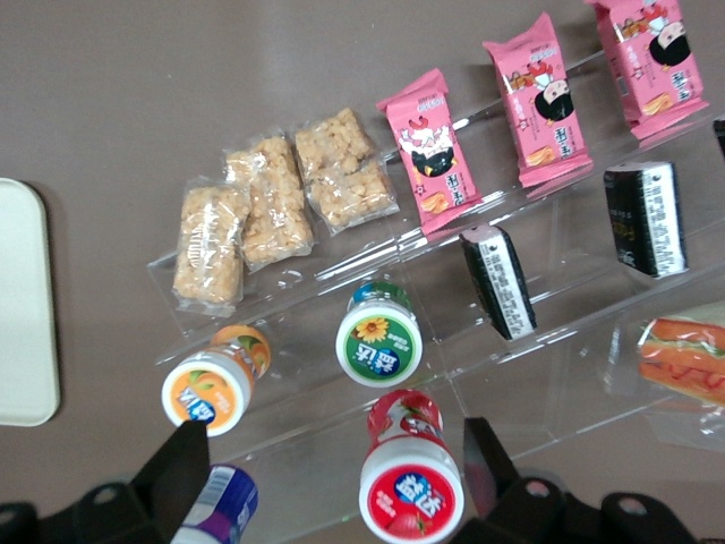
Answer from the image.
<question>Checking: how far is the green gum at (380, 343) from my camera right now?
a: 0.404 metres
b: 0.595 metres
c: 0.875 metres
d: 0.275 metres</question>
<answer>d</answer>
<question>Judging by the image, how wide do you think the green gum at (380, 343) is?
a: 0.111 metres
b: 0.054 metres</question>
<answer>b</answer>
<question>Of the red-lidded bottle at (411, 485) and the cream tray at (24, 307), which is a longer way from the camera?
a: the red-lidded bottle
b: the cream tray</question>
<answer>b</answer>
